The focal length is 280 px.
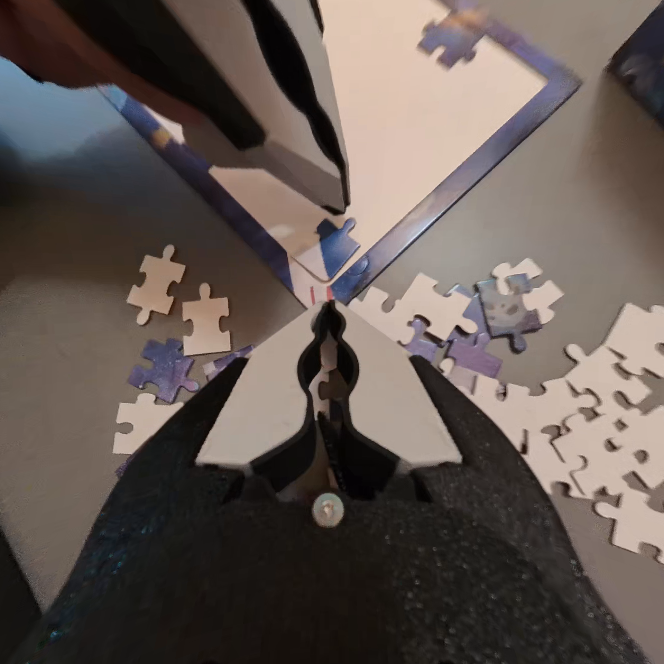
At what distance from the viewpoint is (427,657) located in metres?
0.04

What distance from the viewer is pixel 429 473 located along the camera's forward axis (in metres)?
0.06

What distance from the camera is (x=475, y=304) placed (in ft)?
0.50

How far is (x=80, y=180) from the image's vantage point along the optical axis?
0.18m

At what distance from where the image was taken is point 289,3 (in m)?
0.10

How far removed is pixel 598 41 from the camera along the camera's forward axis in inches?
6.74

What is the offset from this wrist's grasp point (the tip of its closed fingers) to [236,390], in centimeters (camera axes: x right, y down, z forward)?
(-2.7, 3.2, -7.0)

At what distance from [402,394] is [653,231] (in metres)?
0.19

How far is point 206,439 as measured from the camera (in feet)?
0.23

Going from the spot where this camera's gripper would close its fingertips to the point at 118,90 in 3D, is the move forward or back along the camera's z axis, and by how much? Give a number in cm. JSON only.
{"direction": "forward", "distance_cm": 3.8}

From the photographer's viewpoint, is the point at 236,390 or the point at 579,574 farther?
the point at 236,390

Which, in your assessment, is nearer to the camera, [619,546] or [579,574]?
[579,574]

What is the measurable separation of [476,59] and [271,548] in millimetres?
265

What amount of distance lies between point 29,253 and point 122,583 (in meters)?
0.23

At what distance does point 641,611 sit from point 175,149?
0.35 m

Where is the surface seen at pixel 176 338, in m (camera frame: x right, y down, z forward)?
(-0.091, 0.004, 0.163)

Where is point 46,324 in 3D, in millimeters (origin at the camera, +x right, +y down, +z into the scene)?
(-174, -4, 169)

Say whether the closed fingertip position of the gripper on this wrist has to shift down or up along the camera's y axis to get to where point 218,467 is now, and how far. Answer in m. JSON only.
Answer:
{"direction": "down", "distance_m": 0.046}

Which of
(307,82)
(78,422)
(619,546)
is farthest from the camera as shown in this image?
(78,422)

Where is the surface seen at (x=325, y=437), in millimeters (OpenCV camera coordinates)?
(-3, 56, 148)

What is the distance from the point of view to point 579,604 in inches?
1.72

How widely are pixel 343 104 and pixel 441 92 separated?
6.1 cm

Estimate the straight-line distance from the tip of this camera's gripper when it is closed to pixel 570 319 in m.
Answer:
0.13

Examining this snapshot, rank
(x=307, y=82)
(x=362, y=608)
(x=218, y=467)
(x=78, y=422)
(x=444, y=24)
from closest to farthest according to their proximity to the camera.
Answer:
(x=362, y=608) → (x=218, y=467) → (x=307, y=82) → (x=78, y=422) → (x=444, y=24)

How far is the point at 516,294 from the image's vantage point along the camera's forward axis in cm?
15.1

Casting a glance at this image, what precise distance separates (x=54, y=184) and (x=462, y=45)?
11.00 inches

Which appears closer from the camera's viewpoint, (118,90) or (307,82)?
(307,82)
